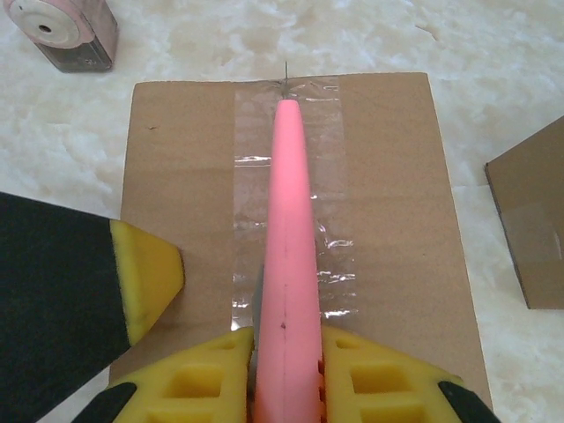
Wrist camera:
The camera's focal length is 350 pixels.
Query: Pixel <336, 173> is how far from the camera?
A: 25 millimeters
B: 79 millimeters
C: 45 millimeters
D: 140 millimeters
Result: D
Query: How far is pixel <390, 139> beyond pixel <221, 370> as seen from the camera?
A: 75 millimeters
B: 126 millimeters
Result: A
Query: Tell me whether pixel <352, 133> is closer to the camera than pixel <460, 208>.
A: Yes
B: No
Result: A
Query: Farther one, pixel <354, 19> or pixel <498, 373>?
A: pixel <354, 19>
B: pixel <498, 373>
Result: A
